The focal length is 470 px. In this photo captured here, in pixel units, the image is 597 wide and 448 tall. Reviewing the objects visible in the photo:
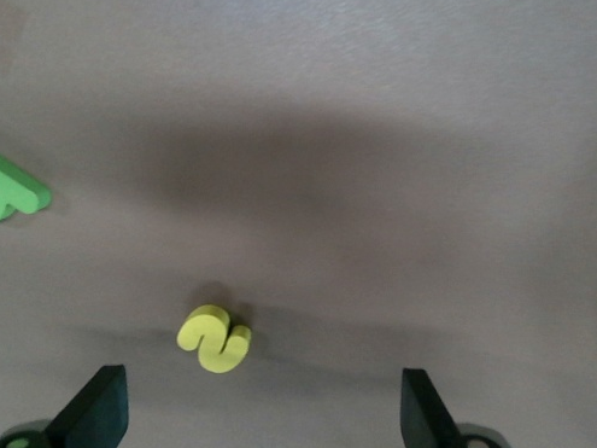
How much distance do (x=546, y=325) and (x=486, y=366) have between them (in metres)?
0.027

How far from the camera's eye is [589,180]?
0.154 m

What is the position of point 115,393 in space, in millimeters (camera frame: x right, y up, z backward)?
(-55, -51, -142)

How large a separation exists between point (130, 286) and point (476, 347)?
131 millimetres

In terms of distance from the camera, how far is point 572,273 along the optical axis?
0.164 m

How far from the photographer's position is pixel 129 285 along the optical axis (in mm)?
174

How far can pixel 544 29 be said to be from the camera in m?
0.141

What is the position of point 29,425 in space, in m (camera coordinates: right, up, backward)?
(-0.105, -0.079, -0.183)

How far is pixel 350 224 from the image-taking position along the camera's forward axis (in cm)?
16.3

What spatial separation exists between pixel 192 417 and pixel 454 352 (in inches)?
4.22

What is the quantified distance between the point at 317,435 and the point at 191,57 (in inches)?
5.97

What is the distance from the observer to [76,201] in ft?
0.541

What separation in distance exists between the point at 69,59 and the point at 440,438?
0.156 m

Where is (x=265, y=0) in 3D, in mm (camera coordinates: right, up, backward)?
(-10, 69, -142)

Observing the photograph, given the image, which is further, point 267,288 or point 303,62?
point 267,288

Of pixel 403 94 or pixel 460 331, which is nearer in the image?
pixel 403 94

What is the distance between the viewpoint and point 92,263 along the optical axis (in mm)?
172

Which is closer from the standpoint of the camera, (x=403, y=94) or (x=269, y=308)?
(x=403, y=94)

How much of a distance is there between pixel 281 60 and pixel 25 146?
9.3cm

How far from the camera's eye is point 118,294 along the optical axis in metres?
0.175

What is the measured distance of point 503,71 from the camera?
0.146 m
